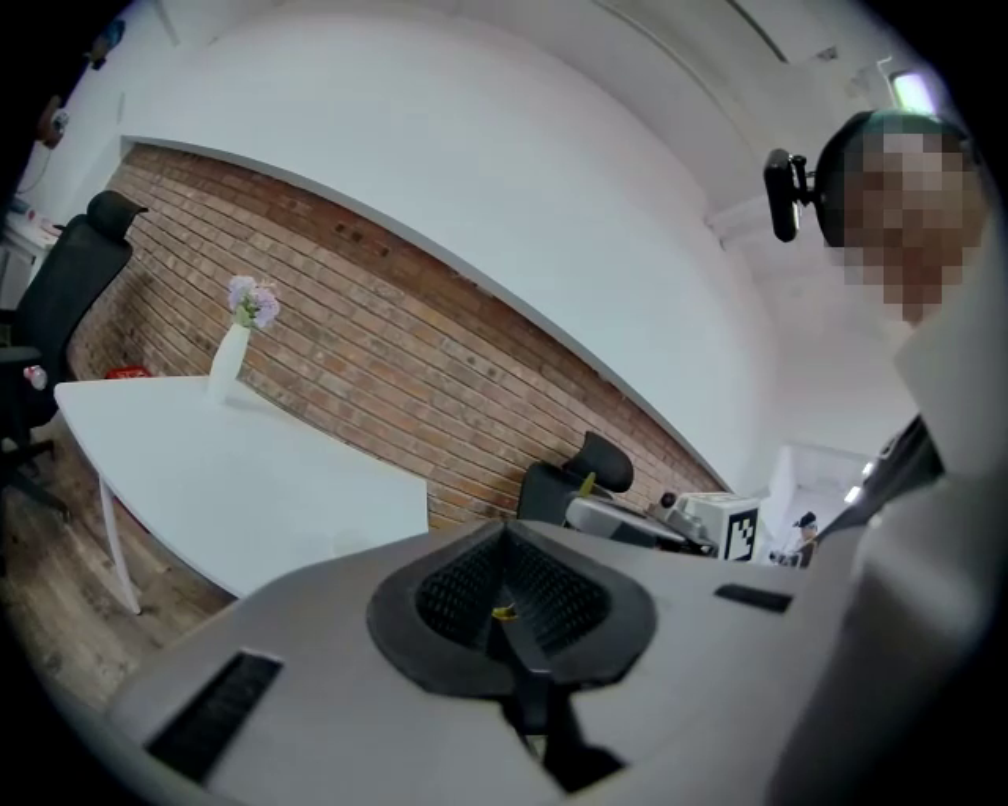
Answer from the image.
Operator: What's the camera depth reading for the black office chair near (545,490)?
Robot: Roughly 84.7 cm from the viewpoint.
